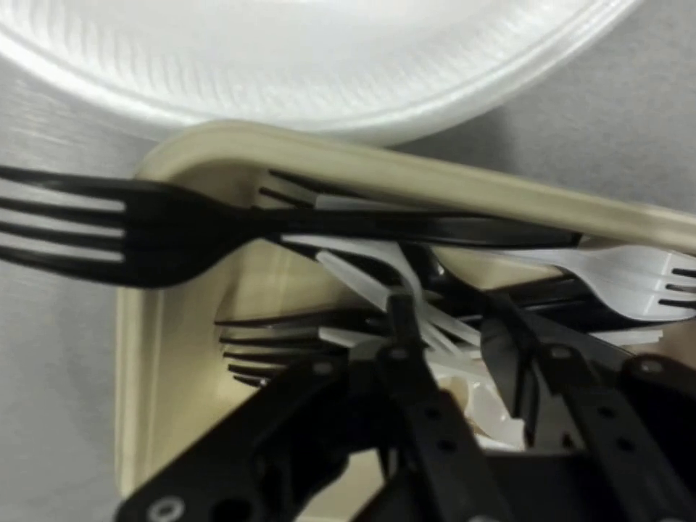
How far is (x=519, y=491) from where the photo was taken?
86 mm

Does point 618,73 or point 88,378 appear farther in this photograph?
point 88,378

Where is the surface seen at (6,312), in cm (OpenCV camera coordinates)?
(-12.4, 1.9, 19.3)

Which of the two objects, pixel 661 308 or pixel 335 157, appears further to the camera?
pixel 661 308

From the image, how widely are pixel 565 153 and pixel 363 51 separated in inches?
2.97

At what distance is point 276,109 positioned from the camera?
0.461 ft

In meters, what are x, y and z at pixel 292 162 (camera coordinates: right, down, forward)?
(-0.012, -0.022, 0.120)

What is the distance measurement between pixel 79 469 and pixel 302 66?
207mm

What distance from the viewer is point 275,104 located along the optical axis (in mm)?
141

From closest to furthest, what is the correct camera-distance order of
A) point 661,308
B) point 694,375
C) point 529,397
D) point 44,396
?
1. point 694,375
2. point 529,397
3. point 661,308
4. point 44,396

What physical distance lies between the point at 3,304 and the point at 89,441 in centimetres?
7.6

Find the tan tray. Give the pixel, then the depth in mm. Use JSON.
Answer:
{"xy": [133, 405], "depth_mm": 159}

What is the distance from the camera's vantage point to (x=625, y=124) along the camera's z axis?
0.552ft

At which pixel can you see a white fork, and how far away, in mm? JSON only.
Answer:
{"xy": [644, 283], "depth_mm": 187}

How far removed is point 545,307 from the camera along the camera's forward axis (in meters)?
0.191

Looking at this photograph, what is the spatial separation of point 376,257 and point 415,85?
53 millimetres

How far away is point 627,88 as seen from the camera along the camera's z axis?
16.2 centimetres

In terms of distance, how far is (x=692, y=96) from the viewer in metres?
0.165

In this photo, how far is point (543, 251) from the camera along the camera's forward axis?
0.175 metres
